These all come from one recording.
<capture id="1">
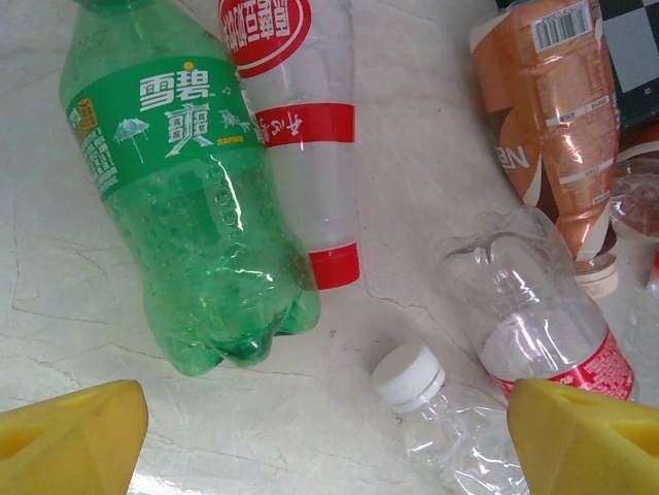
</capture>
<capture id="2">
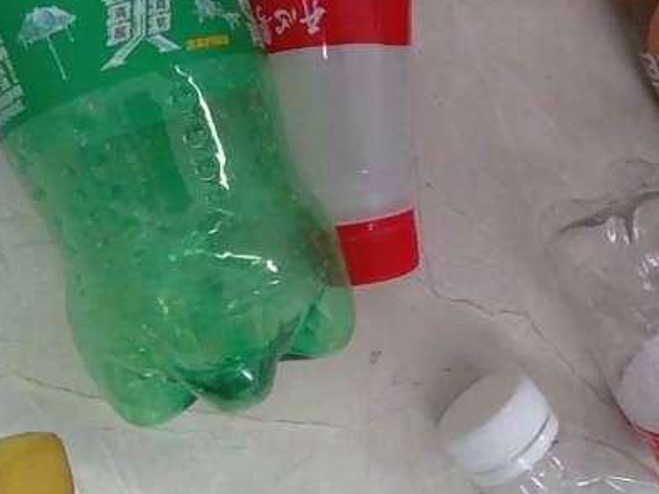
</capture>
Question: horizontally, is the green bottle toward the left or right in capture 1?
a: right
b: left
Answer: b

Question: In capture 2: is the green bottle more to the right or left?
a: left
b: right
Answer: a

